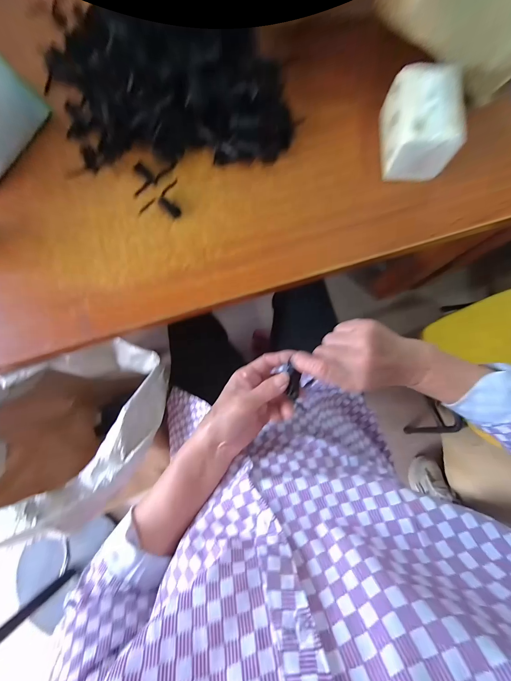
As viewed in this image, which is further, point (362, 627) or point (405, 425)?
point (405, 425)

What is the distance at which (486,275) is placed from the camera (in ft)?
3.192

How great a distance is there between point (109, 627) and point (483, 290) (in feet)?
4.543

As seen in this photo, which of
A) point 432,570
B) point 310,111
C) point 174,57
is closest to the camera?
point 432,570

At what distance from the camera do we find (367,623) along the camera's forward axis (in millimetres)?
159

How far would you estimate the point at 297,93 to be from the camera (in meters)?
0.428

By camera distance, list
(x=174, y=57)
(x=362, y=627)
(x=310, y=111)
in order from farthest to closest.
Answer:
(x=310, y=111) → (x=174, y=57) → (x=362, y=627)

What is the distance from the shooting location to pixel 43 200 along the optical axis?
0.421m

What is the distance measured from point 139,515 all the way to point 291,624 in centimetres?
18.4

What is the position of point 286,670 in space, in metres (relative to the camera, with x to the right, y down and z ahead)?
(0.018, 0.197, 0.150)

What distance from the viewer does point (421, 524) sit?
8.52 inches

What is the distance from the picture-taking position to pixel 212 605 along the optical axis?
0.596 feet

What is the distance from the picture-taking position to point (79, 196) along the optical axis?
0.420 metres

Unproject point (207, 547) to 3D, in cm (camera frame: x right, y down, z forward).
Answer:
(-4.5, 19.3, 23.4)

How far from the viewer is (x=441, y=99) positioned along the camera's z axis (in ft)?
1.152

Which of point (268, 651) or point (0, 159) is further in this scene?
point (0, 159)

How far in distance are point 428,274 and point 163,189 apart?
843 mm

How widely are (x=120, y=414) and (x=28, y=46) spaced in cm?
87.0

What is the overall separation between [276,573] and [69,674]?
0.609 feet

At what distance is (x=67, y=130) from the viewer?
0.430m

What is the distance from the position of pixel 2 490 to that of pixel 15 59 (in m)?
0.927

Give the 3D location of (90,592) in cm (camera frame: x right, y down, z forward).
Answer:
(-16.5, 25.2, 25.0)
